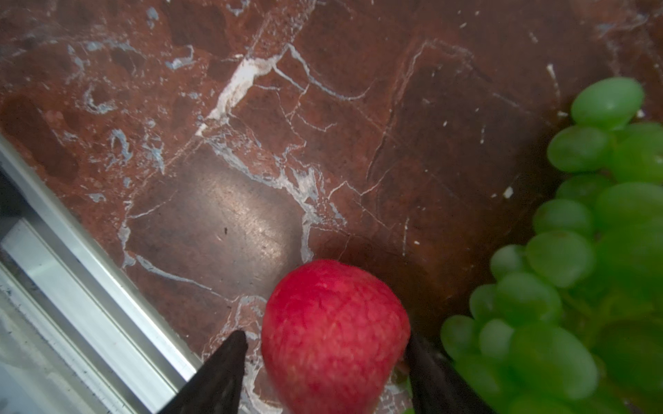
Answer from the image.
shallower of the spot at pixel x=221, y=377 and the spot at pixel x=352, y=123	The spot at pixel x=221, y=377
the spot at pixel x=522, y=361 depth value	6.8 cm
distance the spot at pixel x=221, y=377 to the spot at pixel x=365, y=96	12.0 cm
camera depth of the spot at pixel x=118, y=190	12.6 cm
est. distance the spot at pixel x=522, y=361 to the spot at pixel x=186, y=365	15.6 cm
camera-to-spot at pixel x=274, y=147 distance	11.8 cm
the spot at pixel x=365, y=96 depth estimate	11.3 cm
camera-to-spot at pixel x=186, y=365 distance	13.3 cm
